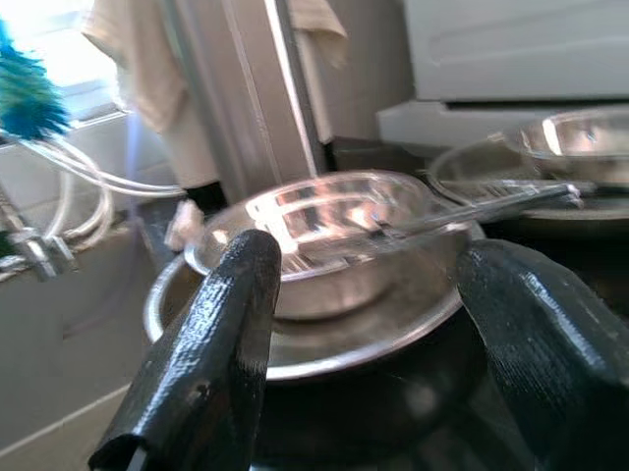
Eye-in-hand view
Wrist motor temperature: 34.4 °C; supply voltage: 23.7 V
How far is pixel (519, 177) away from the steel bowl at (333, 230)?
Answer: Approximately 166 mm.
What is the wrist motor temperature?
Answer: 34.4 °C
Figure out whether pixel (193, 24) or the steel bowl at (333, 230) is nearer the camera.
Answer: The steel bowl at (333, 230) is closer.
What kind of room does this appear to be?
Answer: A kitchen
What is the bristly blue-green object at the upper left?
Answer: A brush
Give me the depth of pixel (486, 15).
Answer: I'd say 437 mm.
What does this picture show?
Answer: A gripper's two black fingers are in front of shiny metal bowls and pans, with a utensil resting across them, in what looks like a kitchen.
